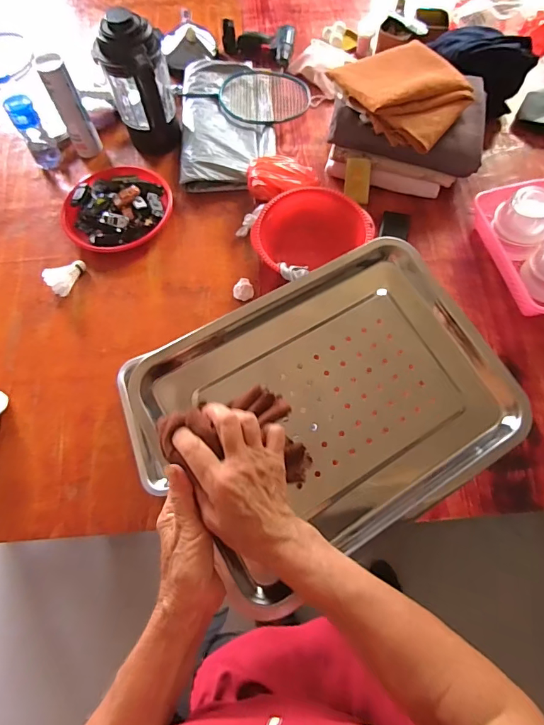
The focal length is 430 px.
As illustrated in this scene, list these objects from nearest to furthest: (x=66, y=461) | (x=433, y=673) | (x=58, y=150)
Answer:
(x=433, y=673), (x=66, y=461), (x=58, y=150)

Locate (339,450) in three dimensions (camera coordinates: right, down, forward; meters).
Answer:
(0.067, 0.086, 0.435)

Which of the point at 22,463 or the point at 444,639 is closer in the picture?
the point at 444,639

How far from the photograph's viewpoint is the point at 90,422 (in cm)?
84.1

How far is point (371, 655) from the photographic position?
1.083 ft

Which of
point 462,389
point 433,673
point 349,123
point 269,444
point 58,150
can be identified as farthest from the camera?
point 58,150

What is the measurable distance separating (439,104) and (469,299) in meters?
0.417

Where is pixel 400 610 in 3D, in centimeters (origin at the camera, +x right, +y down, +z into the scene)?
(9.5, 18.3, 33.2)

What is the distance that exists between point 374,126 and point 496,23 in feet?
1.986

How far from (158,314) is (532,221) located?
80.4 cm

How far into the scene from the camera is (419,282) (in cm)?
48.3

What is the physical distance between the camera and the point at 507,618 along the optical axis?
52.90 inches

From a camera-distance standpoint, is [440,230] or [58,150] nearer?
[440,230]

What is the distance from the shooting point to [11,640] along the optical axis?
3.939 feet

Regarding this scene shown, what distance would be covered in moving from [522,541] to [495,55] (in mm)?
1301

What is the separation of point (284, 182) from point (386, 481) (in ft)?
2.455

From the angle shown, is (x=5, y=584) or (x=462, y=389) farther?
(x=5, y=584)

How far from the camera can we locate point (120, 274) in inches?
37.70

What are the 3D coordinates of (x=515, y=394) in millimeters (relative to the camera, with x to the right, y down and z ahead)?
(253, 33, 450)

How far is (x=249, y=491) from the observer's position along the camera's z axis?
36.2cm

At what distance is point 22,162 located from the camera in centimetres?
110.8

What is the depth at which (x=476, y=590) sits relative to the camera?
139.7 cm

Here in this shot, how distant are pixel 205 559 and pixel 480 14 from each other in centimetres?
146.1
